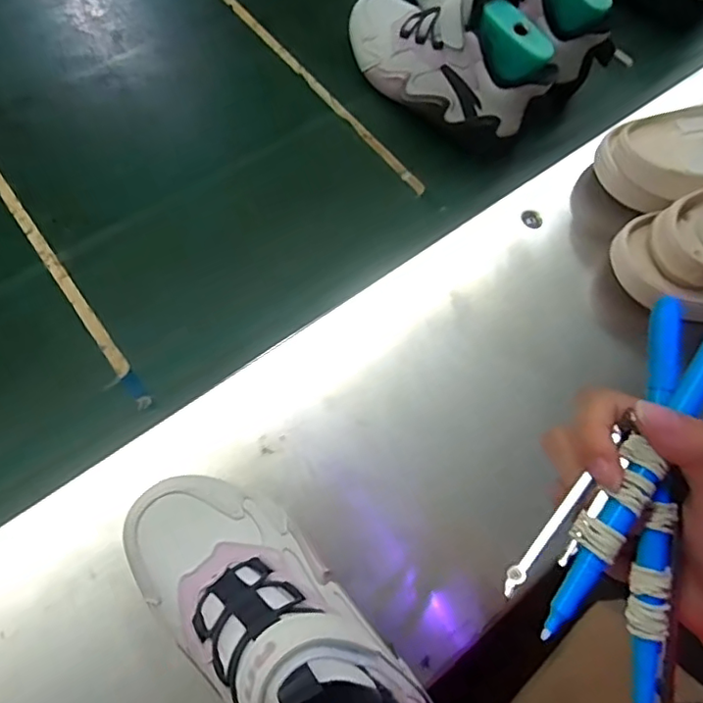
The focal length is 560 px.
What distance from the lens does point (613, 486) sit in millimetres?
218

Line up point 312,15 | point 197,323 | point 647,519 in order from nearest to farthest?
point 647,519, point 197,323, point 312,15

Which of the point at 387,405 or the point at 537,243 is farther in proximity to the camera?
the point at 537,243

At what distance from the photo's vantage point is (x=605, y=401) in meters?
0.23

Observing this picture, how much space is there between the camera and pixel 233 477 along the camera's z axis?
374 millimetres

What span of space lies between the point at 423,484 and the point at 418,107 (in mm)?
370

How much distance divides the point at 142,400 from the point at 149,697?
194mm

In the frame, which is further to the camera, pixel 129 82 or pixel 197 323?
pixel 129 82

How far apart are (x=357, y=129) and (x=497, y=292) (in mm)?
227

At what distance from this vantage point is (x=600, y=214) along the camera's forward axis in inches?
20.04

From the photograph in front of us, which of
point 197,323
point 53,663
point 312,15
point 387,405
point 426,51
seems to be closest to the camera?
point 53,663

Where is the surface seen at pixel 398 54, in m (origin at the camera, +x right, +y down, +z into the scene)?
(0.044, -0.284, 0.534)

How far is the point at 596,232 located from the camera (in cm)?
51.9

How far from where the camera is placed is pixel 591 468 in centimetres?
22.4

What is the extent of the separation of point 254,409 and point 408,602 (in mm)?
164

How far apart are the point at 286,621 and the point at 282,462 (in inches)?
5.06

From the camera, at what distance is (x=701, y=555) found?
22.7 centimetres

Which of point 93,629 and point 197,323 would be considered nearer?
point 93,629

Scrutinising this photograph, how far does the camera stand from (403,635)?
0.35 metres

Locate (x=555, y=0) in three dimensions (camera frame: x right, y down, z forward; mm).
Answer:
(180, -310, 500)

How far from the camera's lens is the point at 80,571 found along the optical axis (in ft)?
1.13

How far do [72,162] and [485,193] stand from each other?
378mm

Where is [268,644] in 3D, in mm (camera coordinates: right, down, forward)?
(-37, 129, 247)
